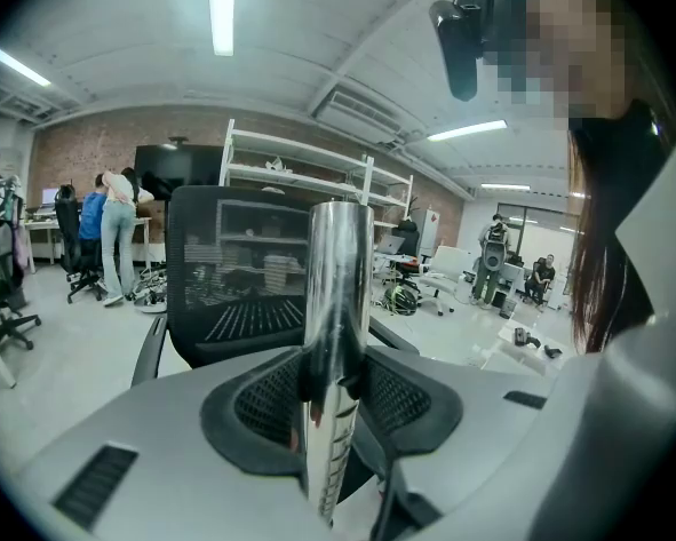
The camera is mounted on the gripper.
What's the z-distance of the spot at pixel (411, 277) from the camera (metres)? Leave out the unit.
3.1
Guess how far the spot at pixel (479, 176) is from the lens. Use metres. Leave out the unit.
3.6
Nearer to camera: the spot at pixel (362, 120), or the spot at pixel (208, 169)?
spot at pixel (208, 169)
